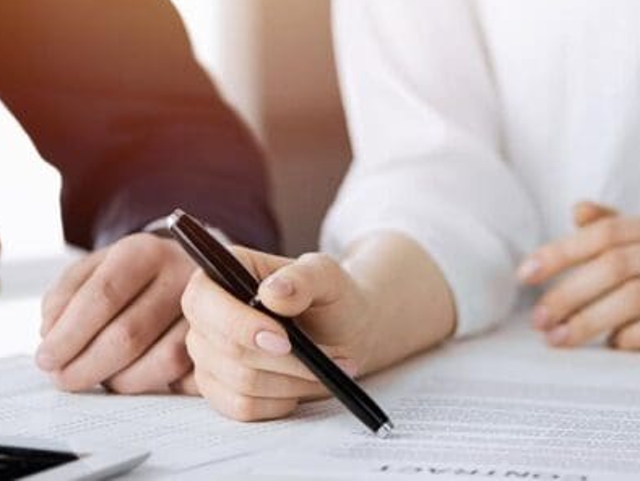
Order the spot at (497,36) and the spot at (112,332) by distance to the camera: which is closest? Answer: The spot at (112,332)
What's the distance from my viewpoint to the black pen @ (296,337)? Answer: 98.3 cm
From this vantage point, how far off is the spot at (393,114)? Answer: 136.3 cm
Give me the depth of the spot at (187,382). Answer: 105.2 cm
